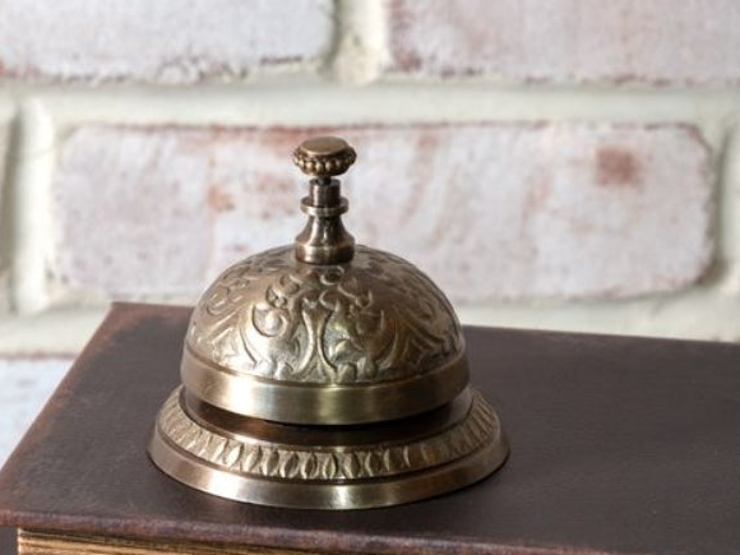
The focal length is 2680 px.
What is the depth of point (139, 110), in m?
0.831
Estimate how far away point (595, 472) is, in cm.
65.5
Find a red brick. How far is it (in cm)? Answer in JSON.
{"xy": [396, 206], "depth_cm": 84.4}
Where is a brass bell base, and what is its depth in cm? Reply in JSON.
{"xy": [327, 454], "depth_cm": 63.6}
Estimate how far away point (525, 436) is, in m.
0.676
